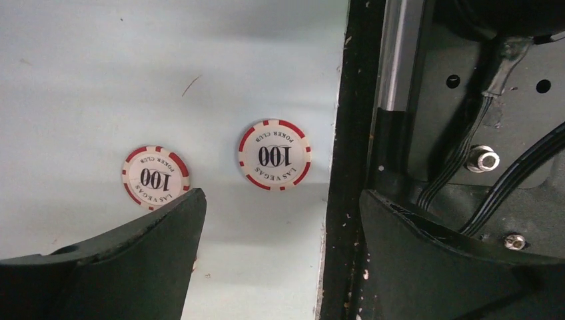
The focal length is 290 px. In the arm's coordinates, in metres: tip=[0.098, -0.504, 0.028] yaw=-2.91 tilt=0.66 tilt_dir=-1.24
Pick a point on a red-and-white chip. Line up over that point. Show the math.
Red-and-white chip: pixel (156, 180)
Spot straight below the gripper: (282, 185)
Offset right in the picture ≈ -0.074 m
Offset up in the picture ≈ 0.002 m
Picture right, in the arm's axes = (cos(yaw), sin(yaw)) = (cos(-2.91), sin(-2.91)) = (-0.973, -0.230)
Picture up, in the arm's axes = (-sin(yaw), cos(yaw)) = (0.230, -0.973)
Move = offset right × picture right + offset up × picture up = -0.074 × (-0.973, -0.230) + 0.002 × (0.230, -0.973) = (0.072, 0.015) m
New position = tip + move = (0.098, -0.504) + (0.072, 0.015) = (0.170, -0.489) m
Distance to move = √(0.072² + 0.015²) = 0.074 m
Lined up before moving (within 0.02 m)? 0.074 ≥ 0.02, so no
